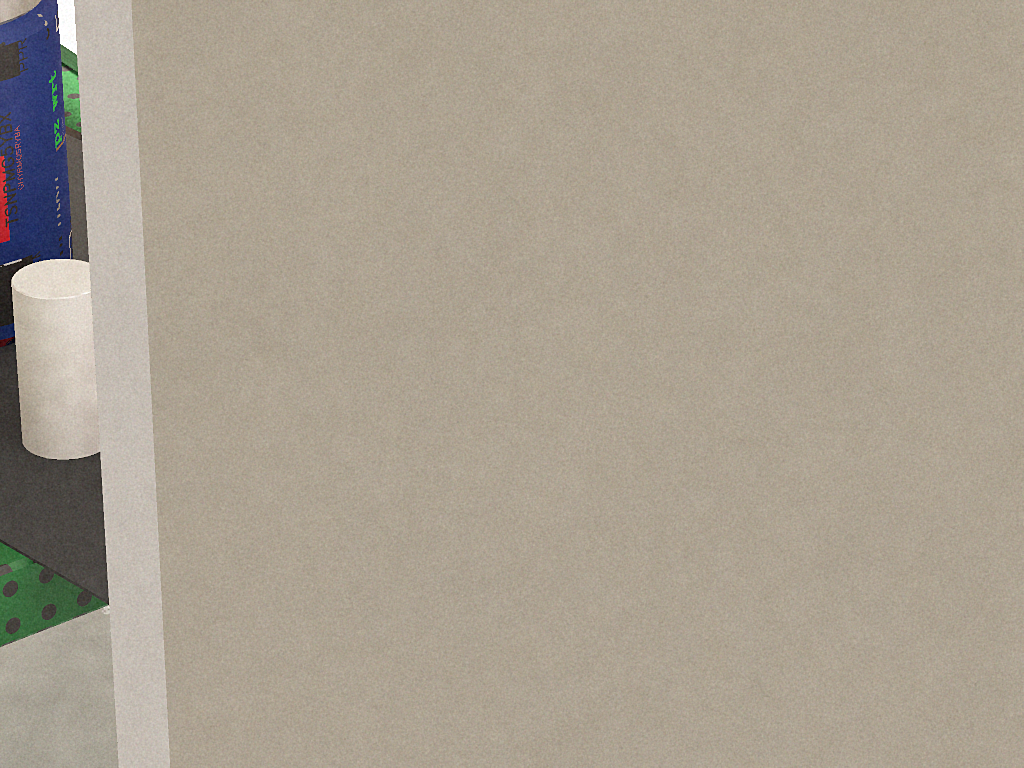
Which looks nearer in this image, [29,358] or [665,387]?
[665,387]

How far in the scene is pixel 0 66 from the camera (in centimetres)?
124.4

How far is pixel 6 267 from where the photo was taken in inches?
50.23

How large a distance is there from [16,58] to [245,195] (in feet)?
1.801

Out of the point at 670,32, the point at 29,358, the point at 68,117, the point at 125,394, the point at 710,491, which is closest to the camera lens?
the point at 125,394

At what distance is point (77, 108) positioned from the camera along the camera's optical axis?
4.892ft

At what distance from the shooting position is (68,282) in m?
1.203

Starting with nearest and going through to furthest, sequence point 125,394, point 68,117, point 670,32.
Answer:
point 125,394 < point 670,32 < point 68,117

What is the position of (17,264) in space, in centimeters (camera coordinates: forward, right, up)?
(127.8, -17.3, 4.2)

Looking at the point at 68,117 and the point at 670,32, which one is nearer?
the point at 670,32

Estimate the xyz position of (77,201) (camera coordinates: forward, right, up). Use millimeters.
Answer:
(1386, -165, 69)

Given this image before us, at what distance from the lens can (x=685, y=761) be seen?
0.867m

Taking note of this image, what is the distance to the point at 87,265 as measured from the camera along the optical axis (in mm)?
1214

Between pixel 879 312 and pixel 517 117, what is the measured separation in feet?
0.442

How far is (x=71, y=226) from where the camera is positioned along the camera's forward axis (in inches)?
53.79

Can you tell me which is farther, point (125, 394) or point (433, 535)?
point (433, 535)

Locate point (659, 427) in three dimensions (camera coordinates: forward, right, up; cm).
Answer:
(81.8, 3.3, -1.0)

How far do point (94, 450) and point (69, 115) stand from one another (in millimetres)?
296

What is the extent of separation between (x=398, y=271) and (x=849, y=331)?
0.142 metres

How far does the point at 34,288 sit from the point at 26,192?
0.081 meters

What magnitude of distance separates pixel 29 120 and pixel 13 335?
0.079 m

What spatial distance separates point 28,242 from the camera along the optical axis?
127.9cm

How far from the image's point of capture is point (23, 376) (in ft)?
3.976
